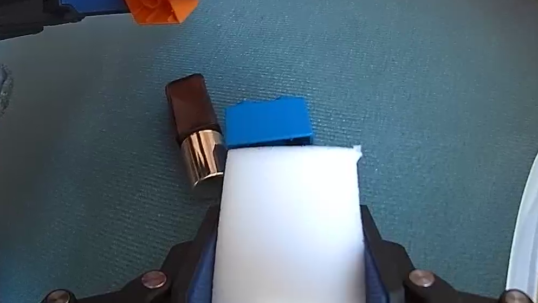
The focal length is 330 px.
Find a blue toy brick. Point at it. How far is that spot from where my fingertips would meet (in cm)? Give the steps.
Where the fingertips would meet: at (290, 222), depth ≈ 12.9 cm
Blue toy brick: at (254, 123), depth ≈ 11.9 cm
Forward = object depth - fingertip depth = 11.9 - 12.9 = -1.0 cm
Right of the fingertips ≈ -1.3 cm
Down from the fingertips ≈ -3.9 cm
Distance = √(forward² + right² + down²) = √((-1.0)² + (-1.3)² + (-3.9)²) = 4.2 cm
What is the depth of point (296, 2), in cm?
22.6
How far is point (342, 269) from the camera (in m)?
0.091
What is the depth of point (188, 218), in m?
0.127
